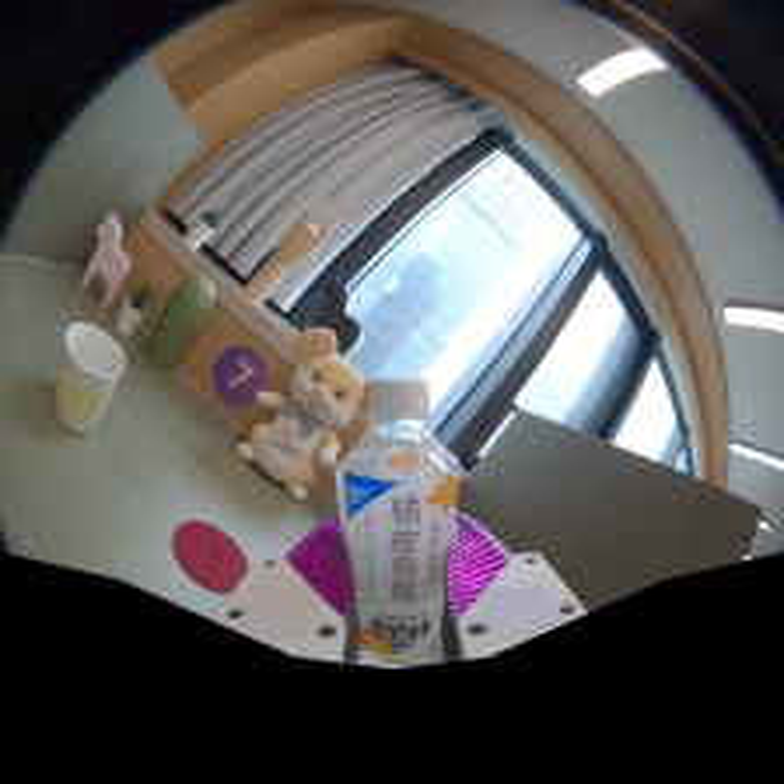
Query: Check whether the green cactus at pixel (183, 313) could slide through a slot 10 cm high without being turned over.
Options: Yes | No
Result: No
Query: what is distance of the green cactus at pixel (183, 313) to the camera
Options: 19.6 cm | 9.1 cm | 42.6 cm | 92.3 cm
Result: 42.6 cm
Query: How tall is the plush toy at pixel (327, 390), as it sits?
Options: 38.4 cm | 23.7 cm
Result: 23.7 cm
